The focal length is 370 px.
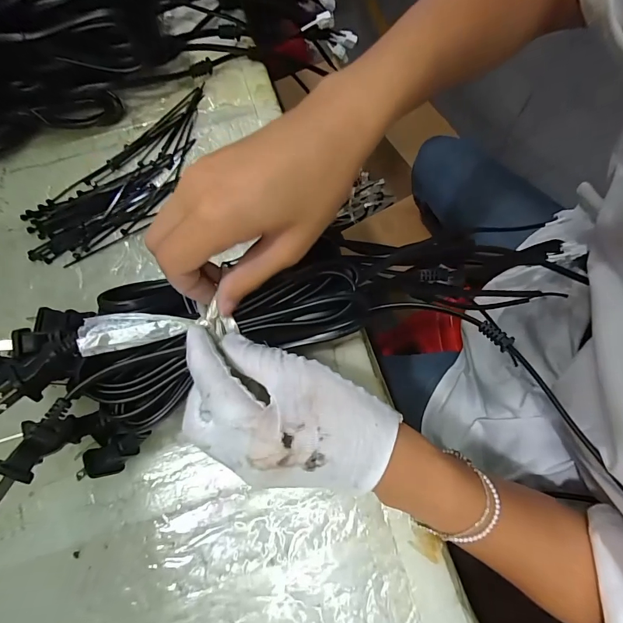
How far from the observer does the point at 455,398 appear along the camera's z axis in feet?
1.502

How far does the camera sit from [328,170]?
0.608 feet

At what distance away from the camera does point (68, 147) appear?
1.179 ft

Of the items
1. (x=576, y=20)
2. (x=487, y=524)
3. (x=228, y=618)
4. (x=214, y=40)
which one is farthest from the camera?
(x=214, y=40)

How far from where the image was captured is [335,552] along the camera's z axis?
0.816 feet

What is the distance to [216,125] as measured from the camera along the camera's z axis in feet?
1.202

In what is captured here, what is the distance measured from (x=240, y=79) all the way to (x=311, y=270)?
0.266 meters

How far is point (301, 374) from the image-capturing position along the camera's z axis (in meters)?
0.204

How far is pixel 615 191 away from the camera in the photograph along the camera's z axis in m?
0.278

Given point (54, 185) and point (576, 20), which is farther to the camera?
point (54, 185)

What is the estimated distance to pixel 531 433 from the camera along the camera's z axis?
1.219 feet

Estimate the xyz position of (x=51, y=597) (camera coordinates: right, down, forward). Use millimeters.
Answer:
(-172, 189, 247)

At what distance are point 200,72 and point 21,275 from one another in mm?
259

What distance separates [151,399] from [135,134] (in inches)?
10.84

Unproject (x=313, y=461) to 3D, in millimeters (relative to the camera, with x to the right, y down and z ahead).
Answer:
(1, 74, 186)

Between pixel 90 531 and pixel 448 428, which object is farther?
pixel 448 428

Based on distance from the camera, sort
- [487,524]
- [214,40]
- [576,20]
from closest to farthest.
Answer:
[487,524] < [576,20] < [214,40]

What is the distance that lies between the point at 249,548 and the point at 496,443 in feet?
0.937

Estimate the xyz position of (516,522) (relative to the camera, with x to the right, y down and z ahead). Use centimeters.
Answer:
(13.7, 14.1, 24.9)

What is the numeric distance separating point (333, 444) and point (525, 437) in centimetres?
28.6

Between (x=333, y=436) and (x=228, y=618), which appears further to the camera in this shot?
(x=228, y=618)

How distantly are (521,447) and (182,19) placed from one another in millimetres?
584

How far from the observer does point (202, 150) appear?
0.360m
